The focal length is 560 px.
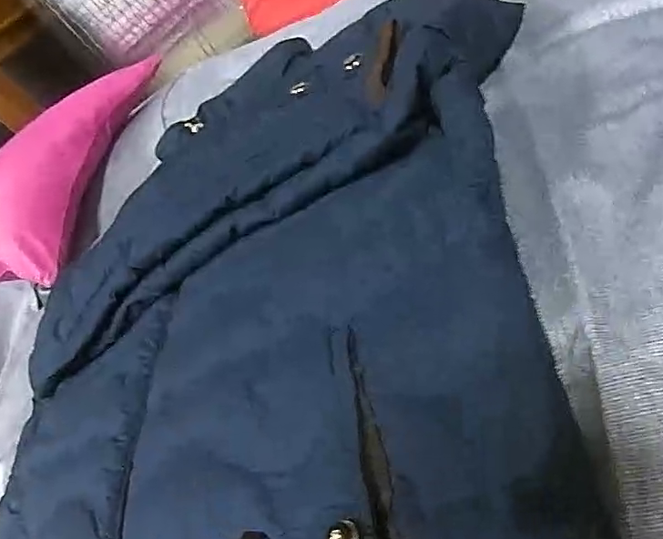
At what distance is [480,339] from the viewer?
0.185m

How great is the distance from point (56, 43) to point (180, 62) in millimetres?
310

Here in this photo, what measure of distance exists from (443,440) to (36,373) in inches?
16.68

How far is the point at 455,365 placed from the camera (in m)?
0.184

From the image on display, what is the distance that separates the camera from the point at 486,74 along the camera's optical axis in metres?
0.339

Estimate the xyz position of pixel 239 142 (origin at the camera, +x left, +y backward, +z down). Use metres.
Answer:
(0.064, -0.376, -0.088)

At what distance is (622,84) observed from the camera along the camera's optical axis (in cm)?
25.4

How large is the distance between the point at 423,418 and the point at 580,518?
0.209ft

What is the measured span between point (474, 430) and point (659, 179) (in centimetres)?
12.5

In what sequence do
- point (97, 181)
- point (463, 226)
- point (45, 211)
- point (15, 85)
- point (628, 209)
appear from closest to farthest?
point (628, 209), point (463, 226), point (45, 211), point (97, 181), point (15, 85)

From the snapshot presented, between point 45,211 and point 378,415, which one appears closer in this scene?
point 378,415

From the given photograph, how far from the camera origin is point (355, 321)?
229 mm

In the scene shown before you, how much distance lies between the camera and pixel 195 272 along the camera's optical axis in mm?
373

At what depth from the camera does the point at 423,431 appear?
0.176 m

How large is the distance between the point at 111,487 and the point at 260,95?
0.287 metres

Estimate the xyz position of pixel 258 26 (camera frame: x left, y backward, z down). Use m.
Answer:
(0.137, -0.904, -0.424)

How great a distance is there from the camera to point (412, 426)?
0.180 m

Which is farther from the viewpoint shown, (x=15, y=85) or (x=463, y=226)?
(x=15, y=85)

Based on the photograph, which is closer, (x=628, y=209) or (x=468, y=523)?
(x=468, y=523)

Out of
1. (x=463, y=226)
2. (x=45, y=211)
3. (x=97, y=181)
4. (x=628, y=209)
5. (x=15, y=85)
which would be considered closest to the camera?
(x=628, y=209)

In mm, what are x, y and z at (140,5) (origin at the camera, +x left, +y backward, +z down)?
(422, -1072, -587)

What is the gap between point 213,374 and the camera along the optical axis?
0.274 meters

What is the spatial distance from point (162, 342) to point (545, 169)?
0.830 ft
